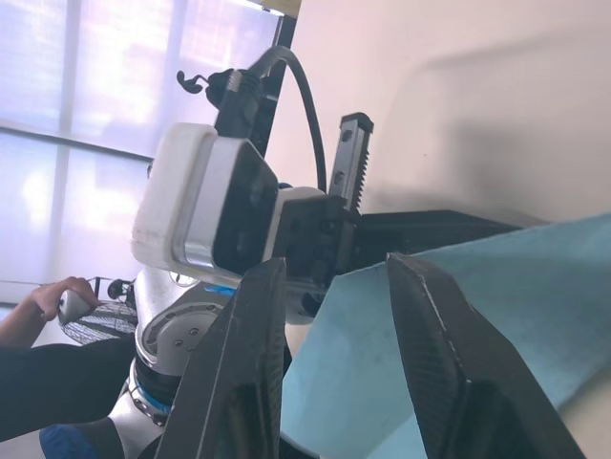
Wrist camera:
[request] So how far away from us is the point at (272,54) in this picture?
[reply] 6.2in
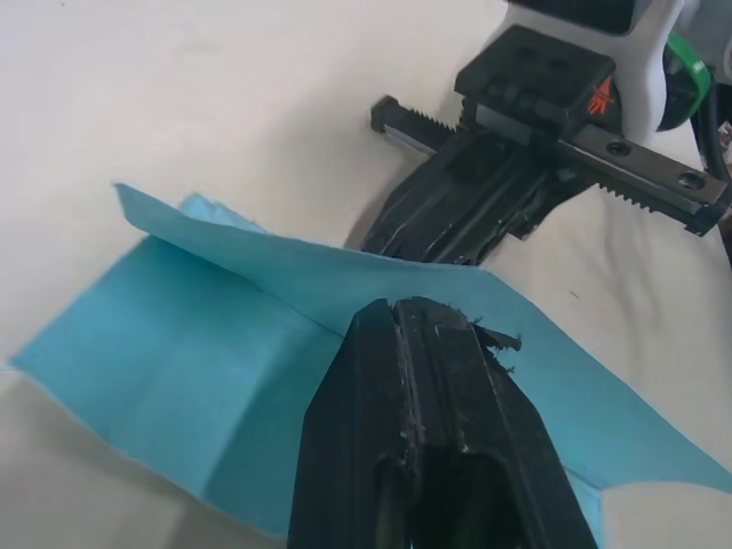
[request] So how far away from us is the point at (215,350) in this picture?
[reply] 3.7in
